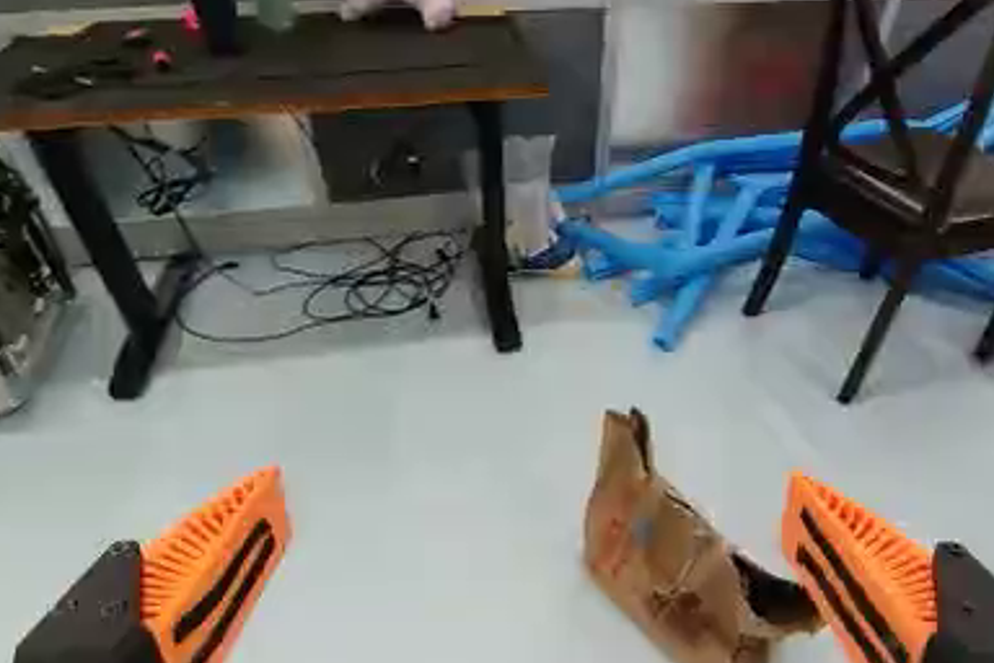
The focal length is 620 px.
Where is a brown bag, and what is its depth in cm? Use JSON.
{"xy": [715, 615], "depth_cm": 89.8}
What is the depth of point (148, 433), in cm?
134.2
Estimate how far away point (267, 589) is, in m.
1.072
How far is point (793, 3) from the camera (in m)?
1.764
